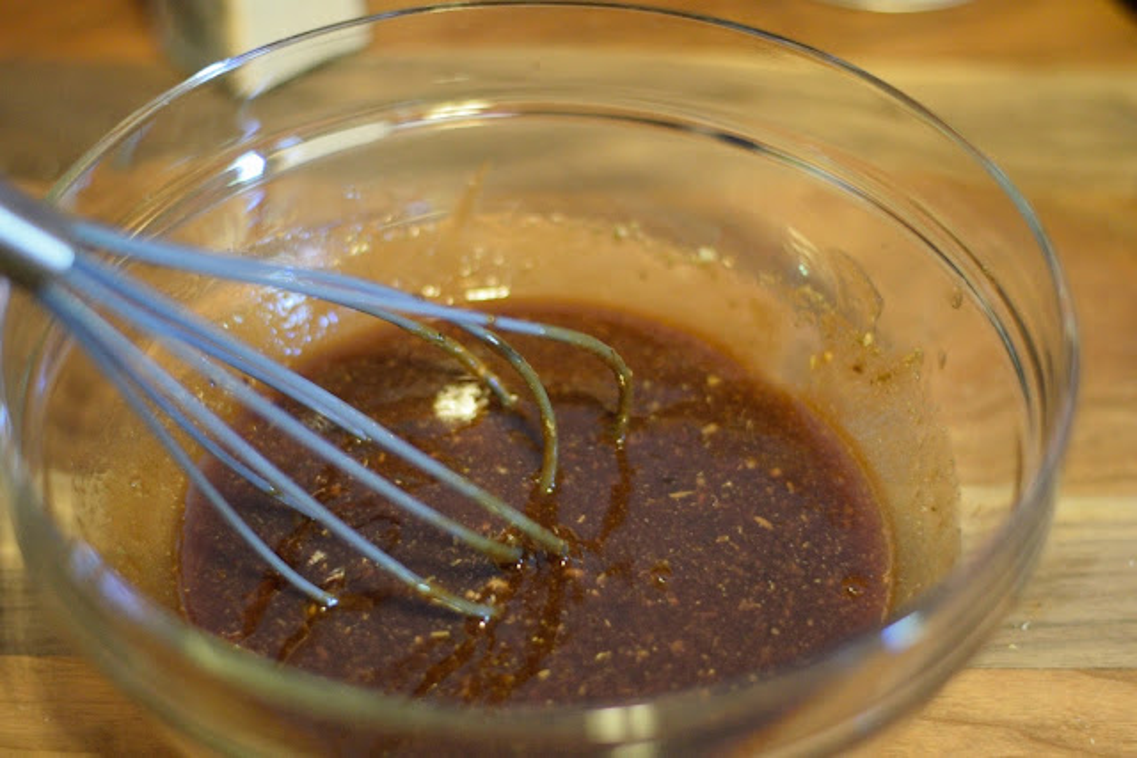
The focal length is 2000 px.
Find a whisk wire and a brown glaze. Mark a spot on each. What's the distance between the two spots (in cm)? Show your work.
Whisk wire: at (318, 403), depth ≈ 36.6 cm
Brown glaze: at (633, 519), depth ≈ 39.1 cm
Offset in the image plane ≈ 6.3 cm
Depth offset = 39.1 - 36.6 = 2.5 cm
Straight-line distance = sqrt(offset in the image plane^2 + depth offset^2) = sqrt(6.3^2 + 2.5^2) = 6.8 cm
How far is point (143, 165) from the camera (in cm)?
40.9
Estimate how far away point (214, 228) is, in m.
0.43
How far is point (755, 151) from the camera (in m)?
0.45
